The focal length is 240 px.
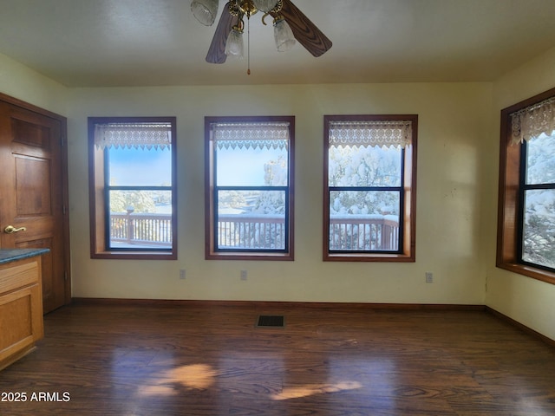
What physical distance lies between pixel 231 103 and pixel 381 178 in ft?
6.36

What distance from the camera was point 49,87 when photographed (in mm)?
2643

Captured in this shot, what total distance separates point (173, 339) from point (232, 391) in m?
0.87

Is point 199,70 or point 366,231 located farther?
point 366,231

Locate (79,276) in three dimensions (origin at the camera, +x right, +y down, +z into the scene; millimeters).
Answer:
(-2361, 821, 2918)

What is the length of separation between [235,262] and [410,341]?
1878 mm

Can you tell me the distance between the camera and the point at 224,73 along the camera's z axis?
97.8 inches

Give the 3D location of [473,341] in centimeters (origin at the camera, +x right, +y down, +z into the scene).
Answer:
(172, 117, 215)

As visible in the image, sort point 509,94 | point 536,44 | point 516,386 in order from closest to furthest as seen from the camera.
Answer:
point 516,386
point 536,44
point 509,94

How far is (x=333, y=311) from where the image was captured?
2.73 meters

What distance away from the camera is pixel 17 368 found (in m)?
1.78

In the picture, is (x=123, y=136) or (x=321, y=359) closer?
(x=321, y=359)

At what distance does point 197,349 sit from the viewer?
203 centimetres

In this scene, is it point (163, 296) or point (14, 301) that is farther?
point (163, 296)

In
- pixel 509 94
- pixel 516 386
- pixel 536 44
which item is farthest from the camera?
pixel 509 94

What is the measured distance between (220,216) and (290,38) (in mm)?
2117

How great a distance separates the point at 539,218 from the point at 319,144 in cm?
220

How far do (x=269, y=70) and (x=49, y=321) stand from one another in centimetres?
336

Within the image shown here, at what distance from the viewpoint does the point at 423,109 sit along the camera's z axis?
106 inches

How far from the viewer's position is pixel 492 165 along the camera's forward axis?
2.65 meters

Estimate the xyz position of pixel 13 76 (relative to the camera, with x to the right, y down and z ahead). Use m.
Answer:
(-2.47, -1.23, 2.29)

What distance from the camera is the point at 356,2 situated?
1605mm

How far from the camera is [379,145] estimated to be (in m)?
2.74
